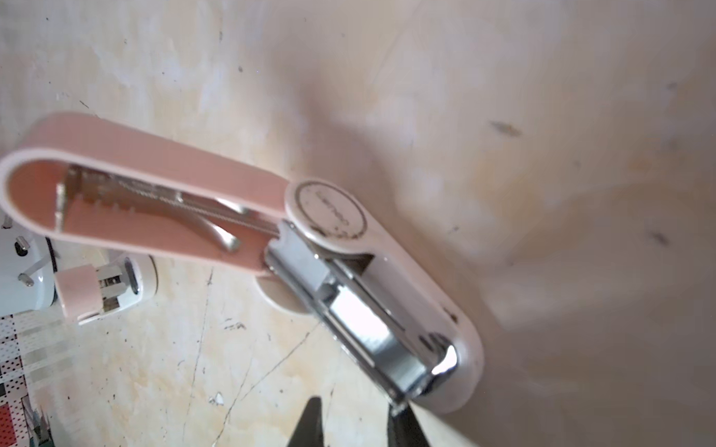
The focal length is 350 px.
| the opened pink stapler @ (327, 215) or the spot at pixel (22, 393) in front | The opened pink stapler @ (327, 215) |
